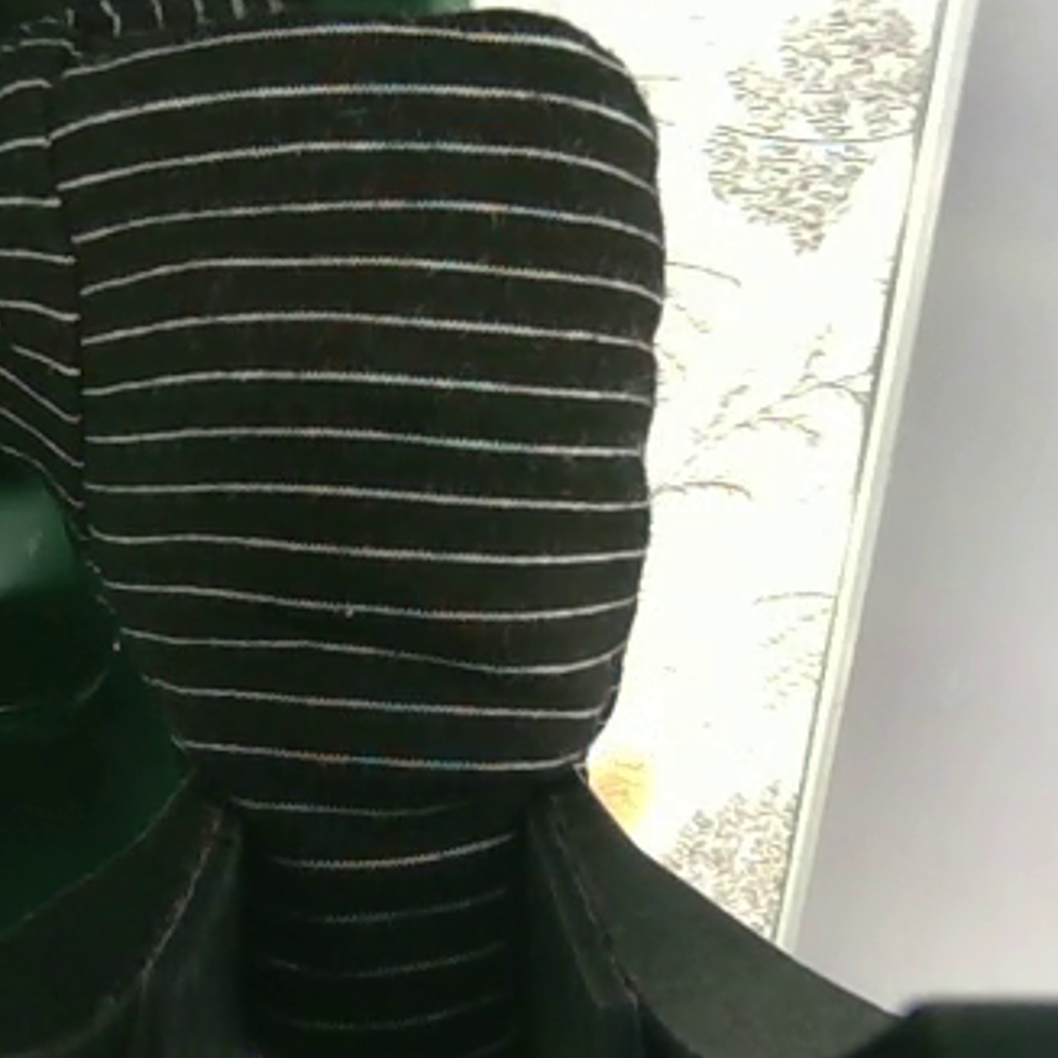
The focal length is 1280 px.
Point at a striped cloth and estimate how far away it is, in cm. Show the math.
Location: (315, 273)
Endpoints: (252, 1032), (309, 14)
Apparent size = √((309 − 252)² + (1032 − 14)²) = 1020 px
Physical size ≈ 8.4 cm
Depth = focal length × physical size / apparent size = 1280 × 8.4 / 1020 = 10.5 cm
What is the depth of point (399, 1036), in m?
0.119
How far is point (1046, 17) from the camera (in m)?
0.310
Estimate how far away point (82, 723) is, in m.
0.233
